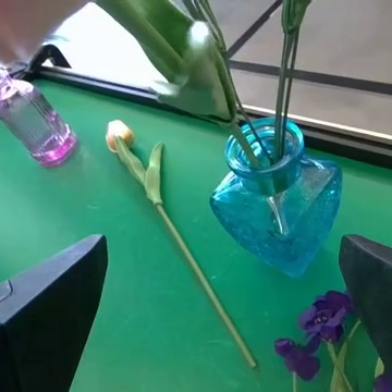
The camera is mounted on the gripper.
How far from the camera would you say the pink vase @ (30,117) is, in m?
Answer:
0.430 meters
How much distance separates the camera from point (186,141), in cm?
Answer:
42.7 centimeters
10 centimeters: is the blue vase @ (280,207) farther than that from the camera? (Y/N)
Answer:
Y
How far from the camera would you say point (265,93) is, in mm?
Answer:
1768 millimeters
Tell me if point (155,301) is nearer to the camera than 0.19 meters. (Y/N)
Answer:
N
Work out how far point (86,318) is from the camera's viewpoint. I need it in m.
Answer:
0.089 meters
